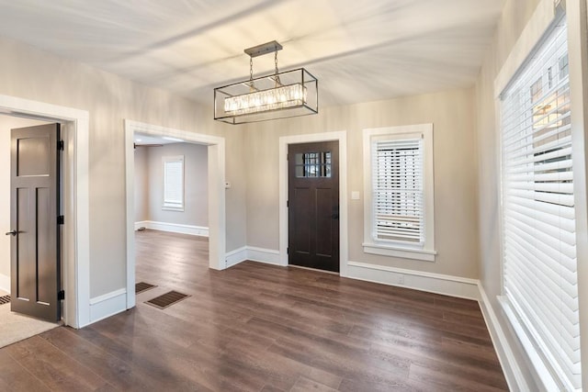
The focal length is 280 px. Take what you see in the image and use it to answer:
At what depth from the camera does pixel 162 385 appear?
203 centimetres

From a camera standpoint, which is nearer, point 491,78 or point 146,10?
point 146,10

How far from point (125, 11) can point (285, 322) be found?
298 centimetres

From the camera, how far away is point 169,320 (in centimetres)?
297

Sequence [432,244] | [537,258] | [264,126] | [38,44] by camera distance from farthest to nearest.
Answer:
[264,126]
[432,244]
[38,44]
[537,258]

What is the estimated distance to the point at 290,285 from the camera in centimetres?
399

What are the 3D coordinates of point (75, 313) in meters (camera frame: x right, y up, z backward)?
(-2.19, -1.18, -2.82)

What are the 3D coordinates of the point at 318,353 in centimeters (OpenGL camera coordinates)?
(21, -134, -239)

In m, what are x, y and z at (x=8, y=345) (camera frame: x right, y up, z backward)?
(-2.56, -1.34, -2.52)

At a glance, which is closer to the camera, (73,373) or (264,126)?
(73,373)

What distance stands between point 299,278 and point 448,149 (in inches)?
107

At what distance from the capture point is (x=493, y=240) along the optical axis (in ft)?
8.28

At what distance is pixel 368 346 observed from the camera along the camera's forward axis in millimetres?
2498

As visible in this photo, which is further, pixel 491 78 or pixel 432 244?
pixel 432 244

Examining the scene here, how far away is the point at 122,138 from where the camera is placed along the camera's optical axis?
10.4ft

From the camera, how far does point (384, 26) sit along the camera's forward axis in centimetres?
214

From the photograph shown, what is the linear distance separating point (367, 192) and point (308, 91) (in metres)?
1.64

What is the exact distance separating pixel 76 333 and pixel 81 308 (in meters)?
0.24

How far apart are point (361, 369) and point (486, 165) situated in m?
2.22

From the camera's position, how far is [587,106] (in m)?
0.94

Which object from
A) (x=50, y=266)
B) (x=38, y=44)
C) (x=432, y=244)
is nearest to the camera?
(x=38, y=44)

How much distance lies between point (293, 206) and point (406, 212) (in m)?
1.81

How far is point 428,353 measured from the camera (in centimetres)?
239
